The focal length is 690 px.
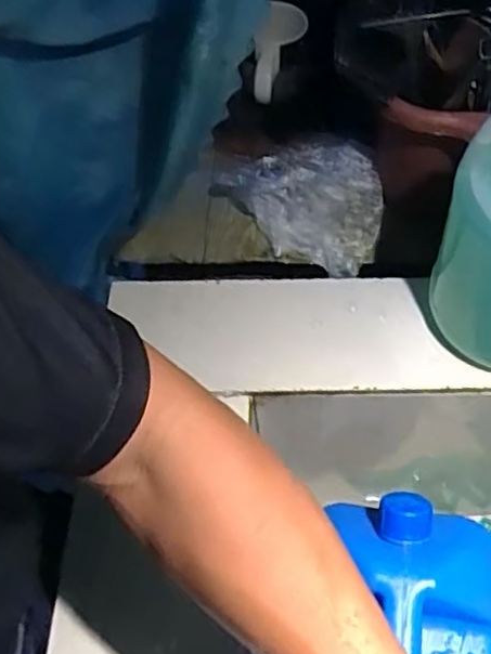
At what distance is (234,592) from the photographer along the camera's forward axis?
1.075ft

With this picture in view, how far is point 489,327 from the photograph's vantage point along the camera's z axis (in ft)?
1.857

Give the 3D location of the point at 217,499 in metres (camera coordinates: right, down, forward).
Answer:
(-0.012, 0.077, 0.321)

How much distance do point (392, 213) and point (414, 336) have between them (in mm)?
209

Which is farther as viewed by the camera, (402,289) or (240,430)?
(402,289)

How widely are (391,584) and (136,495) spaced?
0.217m

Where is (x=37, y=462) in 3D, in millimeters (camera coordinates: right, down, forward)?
(-86, 56, 306)

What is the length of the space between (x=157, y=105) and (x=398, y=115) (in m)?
0.246

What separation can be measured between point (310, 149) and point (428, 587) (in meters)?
0.497

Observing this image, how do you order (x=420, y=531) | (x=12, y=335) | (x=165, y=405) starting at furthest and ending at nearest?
(x=420, y=531)
(x=165, y=405)
(x=12, y=335)

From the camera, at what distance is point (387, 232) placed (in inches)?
31.86

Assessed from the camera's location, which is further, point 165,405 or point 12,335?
point 165,405

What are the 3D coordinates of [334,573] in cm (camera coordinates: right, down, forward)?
(4.3, 11.7, 33.7)

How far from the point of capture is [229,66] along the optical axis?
611 mm

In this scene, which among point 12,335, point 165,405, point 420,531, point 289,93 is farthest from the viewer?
point 289,93

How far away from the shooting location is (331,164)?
77.4 centimetres

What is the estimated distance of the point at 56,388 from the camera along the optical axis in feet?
0.972

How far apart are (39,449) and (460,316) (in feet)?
1.339

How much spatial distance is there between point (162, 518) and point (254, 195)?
1.639 ft

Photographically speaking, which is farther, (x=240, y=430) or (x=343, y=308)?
(x=343, y=308)

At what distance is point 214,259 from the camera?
78.4 cm

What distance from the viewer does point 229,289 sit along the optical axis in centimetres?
68.1

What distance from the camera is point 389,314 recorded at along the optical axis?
0.645 m
